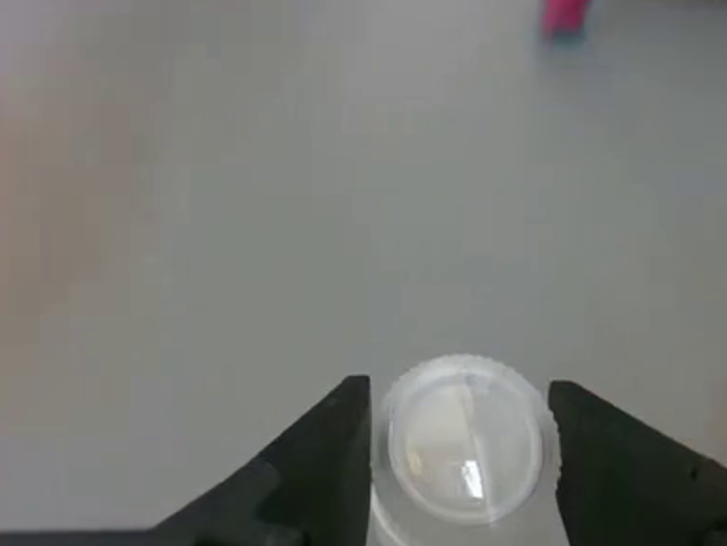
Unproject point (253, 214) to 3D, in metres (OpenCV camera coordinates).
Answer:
(-0.038, -0.020, 0.220)

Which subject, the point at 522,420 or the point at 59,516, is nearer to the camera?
the point at 522,420

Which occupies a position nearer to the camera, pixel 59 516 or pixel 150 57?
pixel 59 516

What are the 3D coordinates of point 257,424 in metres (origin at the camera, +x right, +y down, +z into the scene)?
(-0.030, 0.044, 0.178)

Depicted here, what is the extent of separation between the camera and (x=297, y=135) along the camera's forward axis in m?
0.239

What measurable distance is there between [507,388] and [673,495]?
0.119 ft

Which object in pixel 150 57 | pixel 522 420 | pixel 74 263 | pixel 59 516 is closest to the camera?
pixel 522 420

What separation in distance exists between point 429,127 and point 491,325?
0.289 ft

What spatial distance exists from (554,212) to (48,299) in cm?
17.3

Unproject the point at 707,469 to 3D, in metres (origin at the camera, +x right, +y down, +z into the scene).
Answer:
(0.040, 0.023, 0.068)

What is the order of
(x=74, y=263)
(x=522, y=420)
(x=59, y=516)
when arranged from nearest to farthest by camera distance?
(x=522, y=420) → (x=59, y=516) → (x=74, y=263)

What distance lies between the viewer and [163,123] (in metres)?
0.246

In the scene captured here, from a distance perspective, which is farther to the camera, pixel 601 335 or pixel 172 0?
pixel 172 0

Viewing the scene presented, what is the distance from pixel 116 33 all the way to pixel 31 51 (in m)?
0.035

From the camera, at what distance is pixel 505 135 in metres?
0.235

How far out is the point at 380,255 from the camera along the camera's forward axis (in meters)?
0.208

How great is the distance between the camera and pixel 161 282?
207 millimetres

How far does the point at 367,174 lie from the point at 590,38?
12.3cm

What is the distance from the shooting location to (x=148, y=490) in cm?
17.0

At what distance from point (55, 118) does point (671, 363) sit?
0.797ft

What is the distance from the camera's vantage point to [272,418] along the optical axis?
0.179 meters

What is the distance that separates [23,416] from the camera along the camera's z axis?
18.4 centimetres

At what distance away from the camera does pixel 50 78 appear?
263 millimetres
